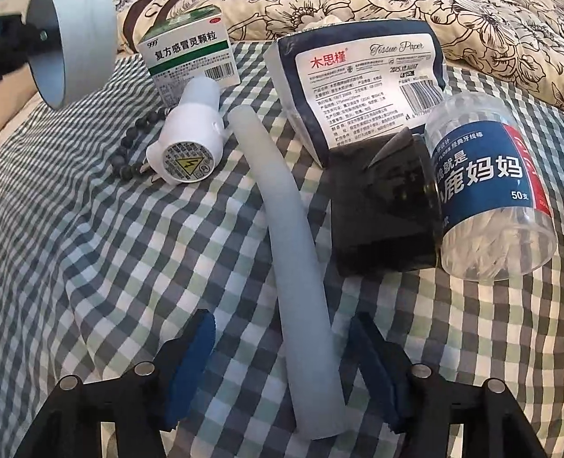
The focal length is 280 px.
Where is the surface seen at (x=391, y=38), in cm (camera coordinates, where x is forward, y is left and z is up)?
(12.8, -6.5, 11.6)

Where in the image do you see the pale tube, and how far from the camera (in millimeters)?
(295, 266), 123 millimeters

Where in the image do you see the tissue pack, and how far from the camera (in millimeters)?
(359, 78), 143 millimeters

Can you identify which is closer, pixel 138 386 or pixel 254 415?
pixel 138 386

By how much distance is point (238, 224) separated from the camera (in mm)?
150

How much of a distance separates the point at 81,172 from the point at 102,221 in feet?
0.28

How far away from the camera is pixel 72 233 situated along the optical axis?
0.16 metres

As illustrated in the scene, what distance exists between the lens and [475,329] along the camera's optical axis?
0.336 feet

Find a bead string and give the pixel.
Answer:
(134, 145)

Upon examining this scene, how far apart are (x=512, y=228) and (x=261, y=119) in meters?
0.18

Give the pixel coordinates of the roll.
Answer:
[71, 36]

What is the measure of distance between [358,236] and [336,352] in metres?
0.05

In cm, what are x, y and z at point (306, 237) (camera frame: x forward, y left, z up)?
(13.3, -1.2, -0.4)

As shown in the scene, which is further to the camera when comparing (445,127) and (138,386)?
(445,127)

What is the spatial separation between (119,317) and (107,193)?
0.10 m

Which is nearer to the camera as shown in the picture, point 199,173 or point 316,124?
point 316,124

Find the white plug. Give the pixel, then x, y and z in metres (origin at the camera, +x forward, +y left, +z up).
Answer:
(190, 141), at (0.145, 0.052, 0.050)

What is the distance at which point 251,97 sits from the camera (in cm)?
21.7

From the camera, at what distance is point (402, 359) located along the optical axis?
7.8 centimetres

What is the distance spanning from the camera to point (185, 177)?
16.8 centimetres

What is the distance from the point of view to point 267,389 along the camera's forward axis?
103 mm

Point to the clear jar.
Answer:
(489, 186)

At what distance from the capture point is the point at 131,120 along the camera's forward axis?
0.24 m
